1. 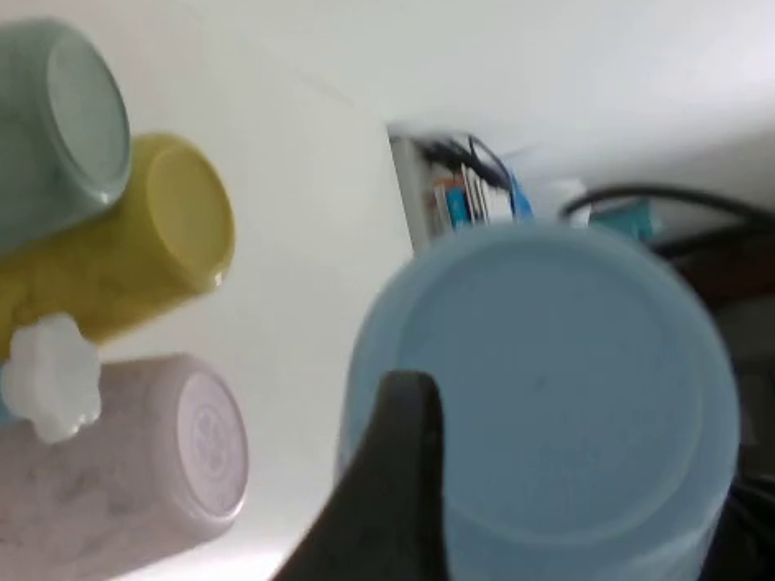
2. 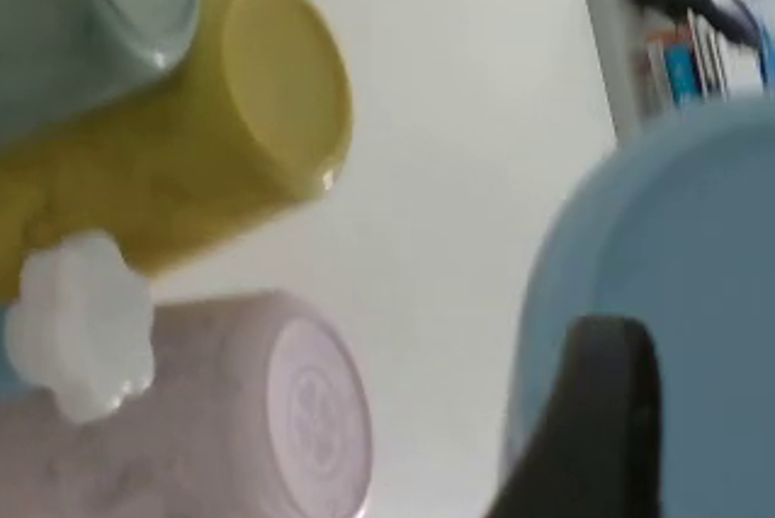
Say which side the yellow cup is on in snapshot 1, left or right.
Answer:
left
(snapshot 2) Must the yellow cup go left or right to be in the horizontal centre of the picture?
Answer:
right
